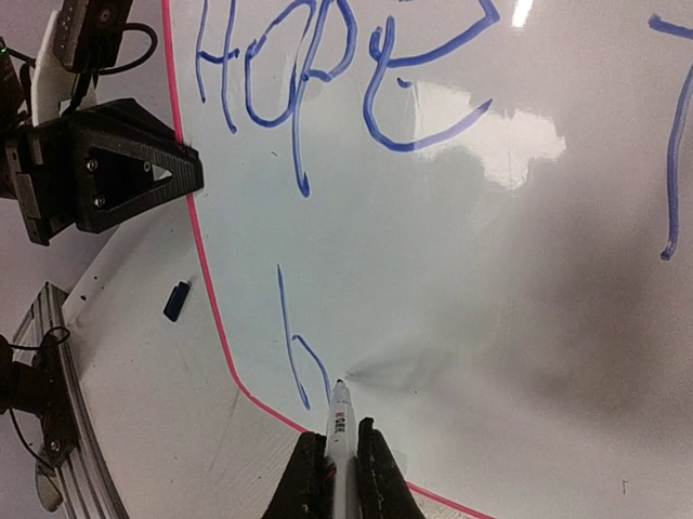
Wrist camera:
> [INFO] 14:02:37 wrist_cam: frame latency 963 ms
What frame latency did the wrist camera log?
963 ms
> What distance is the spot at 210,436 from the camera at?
28.1 centimeters
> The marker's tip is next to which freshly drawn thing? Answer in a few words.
An unfinished blue letter, like an h
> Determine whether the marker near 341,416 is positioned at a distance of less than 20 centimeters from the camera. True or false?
true
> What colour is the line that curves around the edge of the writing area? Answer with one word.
Pink
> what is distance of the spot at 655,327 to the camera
7.9 centimeters
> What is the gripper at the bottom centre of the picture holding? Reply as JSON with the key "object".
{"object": "marker"}
